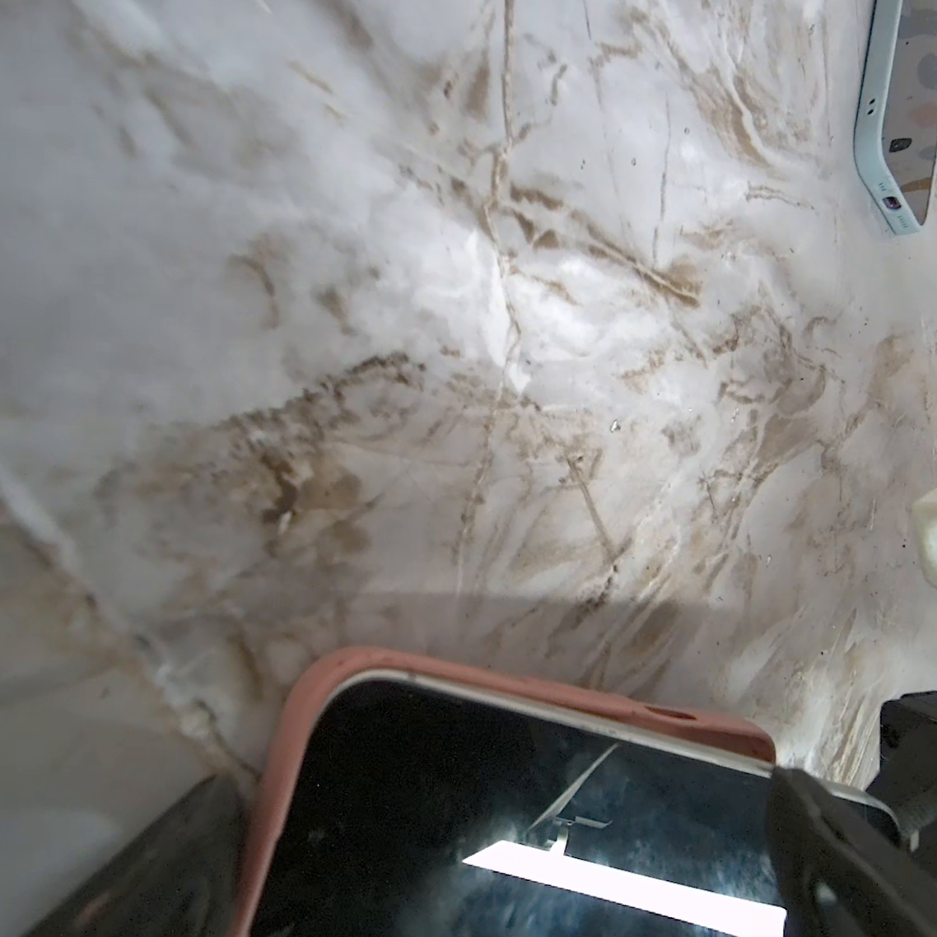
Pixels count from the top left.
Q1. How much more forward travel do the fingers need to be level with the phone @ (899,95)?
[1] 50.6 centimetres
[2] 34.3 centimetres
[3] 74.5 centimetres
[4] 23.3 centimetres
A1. 4

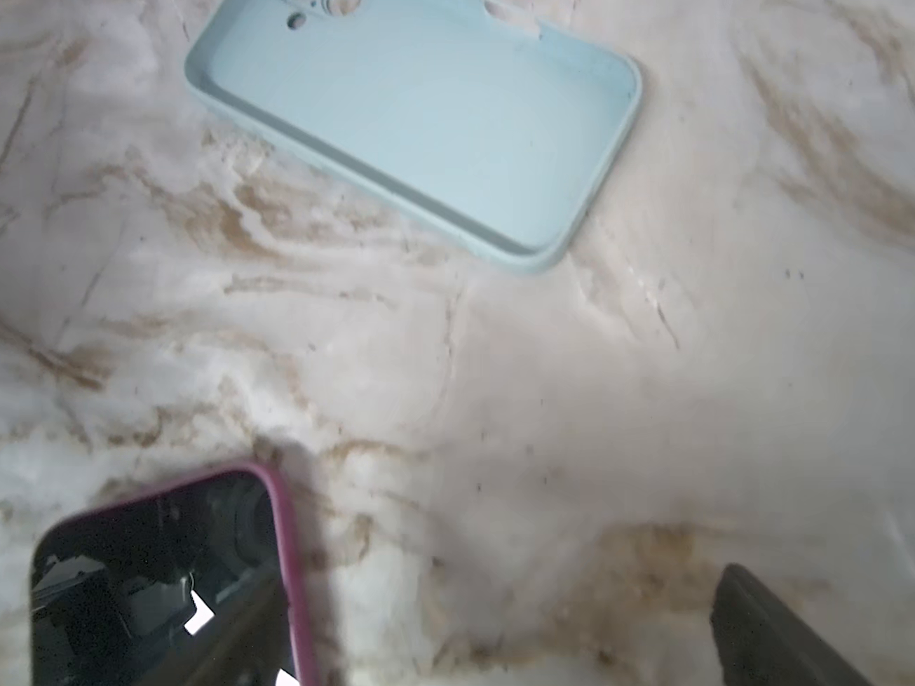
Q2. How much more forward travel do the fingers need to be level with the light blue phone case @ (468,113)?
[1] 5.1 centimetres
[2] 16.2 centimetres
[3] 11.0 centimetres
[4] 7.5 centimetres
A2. 3

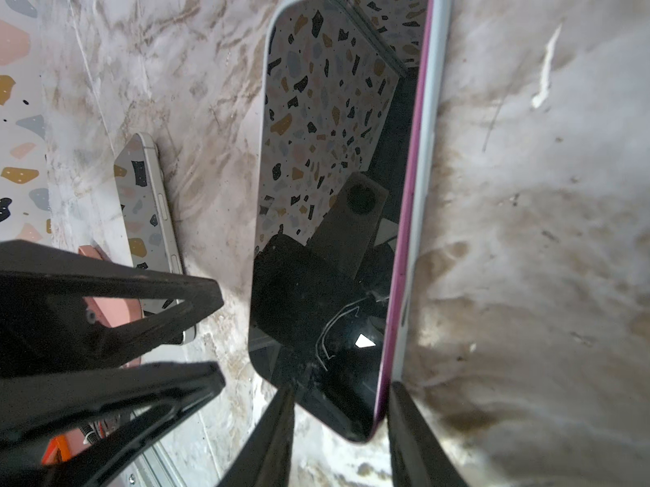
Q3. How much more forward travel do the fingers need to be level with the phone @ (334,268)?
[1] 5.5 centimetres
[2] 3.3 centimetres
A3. 2

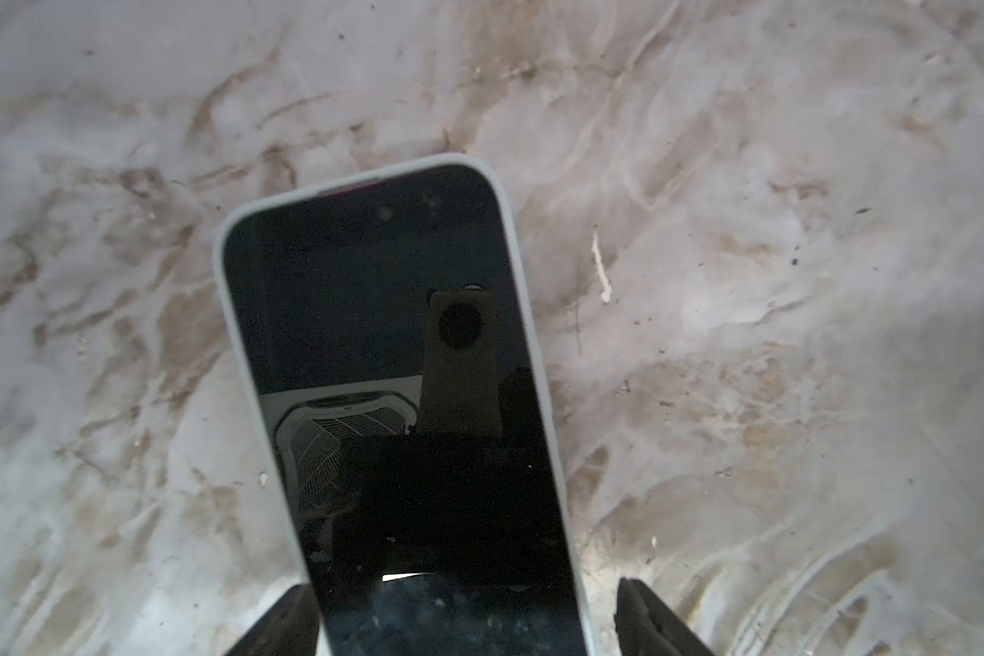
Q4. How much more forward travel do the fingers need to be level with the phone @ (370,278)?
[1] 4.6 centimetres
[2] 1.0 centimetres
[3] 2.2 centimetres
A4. 1

